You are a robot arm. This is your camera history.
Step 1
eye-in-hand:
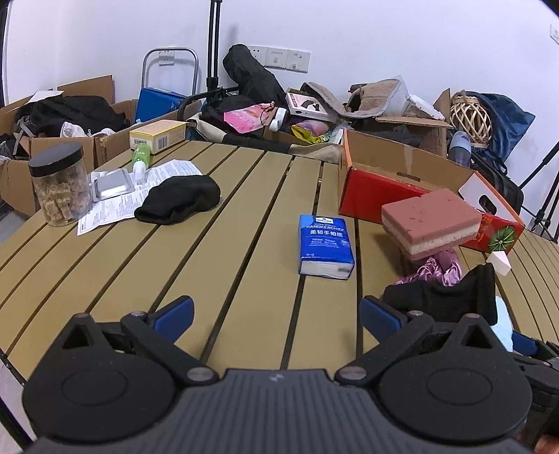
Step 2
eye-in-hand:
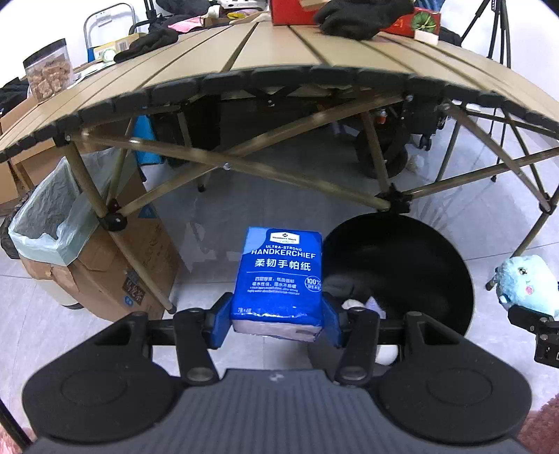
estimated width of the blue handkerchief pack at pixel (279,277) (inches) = 1.9
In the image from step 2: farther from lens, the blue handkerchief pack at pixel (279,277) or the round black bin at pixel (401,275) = round black bin
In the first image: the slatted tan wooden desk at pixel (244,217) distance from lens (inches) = 12.7
